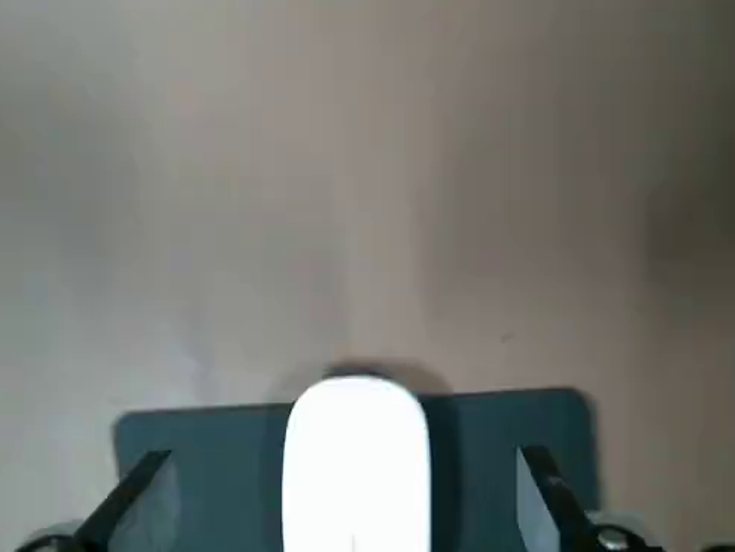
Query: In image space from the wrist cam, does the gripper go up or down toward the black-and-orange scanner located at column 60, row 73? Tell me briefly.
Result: I don't see the black-and-orange scanner anywhere in the frame.
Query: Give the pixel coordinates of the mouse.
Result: column 357, row 481
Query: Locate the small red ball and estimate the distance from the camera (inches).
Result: I don't see the small red ball anywhere in the frame.
